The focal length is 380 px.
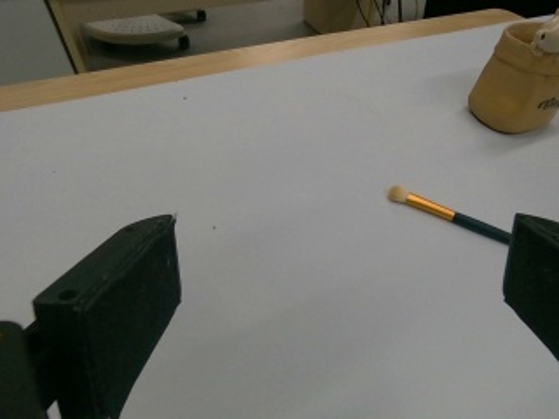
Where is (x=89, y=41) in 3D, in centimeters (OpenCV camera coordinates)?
(-87.5, -78.2, 180.4)

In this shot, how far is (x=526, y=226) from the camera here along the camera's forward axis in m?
0.08

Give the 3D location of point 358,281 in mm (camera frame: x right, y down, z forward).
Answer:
(50, 45, 233)

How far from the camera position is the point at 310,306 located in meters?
0.22

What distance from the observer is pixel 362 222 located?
0.877 feet

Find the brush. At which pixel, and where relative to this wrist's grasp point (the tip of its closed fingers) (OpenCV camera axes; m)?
(448, 213), offset (0.105, -0.004, 0.154)

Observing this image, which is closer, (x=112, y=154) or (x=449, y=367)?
(x=449, y=367)

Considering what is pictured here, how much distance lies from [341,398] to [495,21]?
652mm

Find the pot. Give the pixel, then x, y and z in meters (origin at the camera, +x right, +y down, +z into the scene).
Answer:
(528,81), at (0.212, -0.109, 0.308)

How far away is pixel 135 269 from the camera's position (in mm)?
75

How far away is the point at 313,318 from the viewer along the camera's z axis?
21.6 centimetres

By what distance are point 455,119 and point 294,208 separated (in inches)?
7.96

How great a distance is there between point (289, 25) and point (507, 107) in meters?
1.87

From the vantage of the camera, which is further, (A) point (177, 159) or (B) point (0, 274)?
(A) point (177, 159)

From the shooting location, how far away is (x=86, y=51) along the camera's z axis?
169.0 cm

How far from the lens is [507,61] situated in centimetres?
31.3

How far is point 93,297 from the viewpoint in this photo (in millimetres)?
63

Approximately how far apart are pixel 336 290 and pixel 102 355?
17.8cm

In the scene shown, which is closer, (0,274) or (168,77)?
(0,274)
